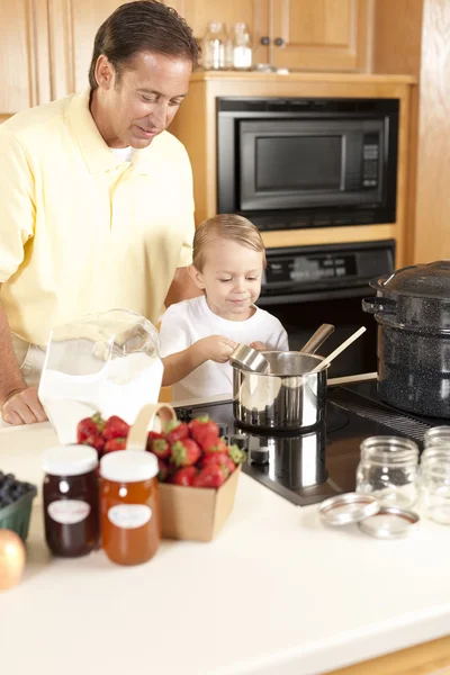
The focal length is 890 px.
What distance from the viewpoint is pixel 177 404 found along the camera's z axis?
1.72m

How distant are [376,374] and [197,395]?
396mm

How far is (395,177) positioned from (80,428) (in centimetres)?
245

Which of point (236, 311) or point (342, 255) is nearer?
point (236, 311)

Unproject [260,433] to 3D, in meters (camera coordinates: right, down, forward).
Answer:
(0.06, 0.16, 1.50)

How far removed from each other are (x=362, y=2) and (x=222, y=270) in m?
1.88

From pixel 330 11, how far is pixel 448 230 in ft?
3.06

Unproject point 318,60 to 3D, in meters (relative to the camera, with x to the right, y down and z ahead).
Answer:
(0.35, -1.04, 3.36)

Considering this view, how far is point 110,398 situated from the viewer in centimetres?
131

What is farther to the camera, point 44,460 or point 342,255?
point 342,255

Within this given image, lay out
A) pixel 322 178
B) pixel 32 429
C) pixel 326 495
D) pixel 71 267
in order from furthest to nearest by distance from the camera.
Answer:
1. pixel 322 178
2. pixel 71 267
3. pixel 32 429
4. pixel 326 495

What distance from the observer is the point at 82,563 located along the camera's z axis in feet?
3.55

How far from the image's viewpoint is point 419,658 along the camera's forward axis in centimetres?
101

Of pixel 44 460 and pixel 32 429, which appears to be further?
pixel 32 429

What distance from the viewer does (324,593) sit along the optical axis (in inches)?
39.3

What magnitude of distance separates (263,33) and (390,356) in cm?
196

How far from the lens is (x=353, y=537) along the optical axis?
3.76 ft

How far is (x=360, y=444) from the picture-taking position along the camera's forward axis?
4.41ft

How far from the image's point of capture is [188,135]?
309 cm

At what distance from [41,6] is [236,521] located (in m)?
2.18

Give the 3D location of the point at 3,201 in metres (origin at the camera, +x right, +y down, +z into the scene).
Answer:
(-0.46, -0.28, 1.87)

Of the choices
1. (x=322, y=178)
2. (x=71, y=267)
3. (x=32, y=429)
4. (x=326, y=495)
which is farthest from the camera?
(x=322, y=178)

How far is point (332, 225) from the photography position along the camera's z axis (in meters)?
3.24
